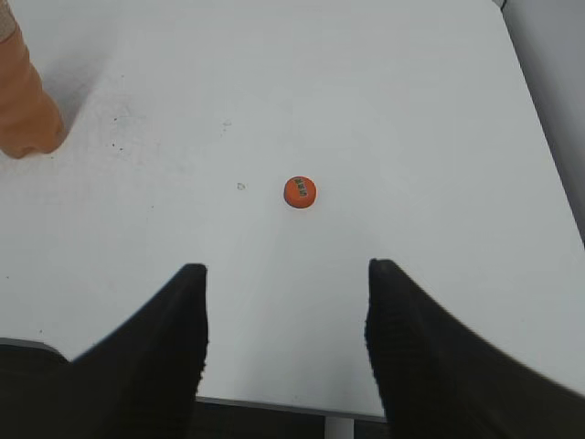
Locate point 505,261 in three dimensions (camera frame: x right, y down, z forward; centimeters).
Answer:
(18.2, 5.0, 38.9)

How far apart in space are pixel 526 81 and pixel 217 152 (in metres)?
0.424

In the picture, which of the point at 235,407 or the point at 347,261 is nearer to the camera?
the point at 235,407

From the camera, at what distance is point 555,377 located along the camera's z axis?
33.4 cm

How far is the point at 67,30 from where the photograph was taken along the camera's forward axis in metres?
0.528

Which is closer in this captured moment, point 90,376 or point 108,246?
point 90,376

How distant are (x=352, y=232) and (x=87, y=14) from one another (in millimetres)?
426

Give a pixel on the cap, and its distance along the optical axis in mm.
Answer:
[301, 191], 401 mm

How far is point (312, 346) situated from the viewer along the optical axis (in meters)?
0.333

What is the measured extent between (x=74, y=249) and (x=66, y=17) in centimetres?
33.0

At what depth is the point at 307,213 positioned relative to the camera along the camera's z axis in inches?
15.84

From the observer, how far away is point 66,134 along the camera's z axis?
1.423 feet

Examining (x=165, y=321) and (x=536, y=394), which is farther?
(x=165, y=321)

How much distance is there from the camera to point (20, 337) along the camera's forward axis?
31.9 cm

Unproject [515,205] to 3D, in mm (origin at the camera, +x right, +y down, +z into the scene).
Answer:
(208, 2, 427)

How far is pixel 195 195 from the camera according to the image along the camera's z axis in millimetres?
405

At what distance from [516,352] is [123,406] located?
0.350 m

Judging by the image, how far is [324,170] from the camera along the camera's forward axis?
0.434 m
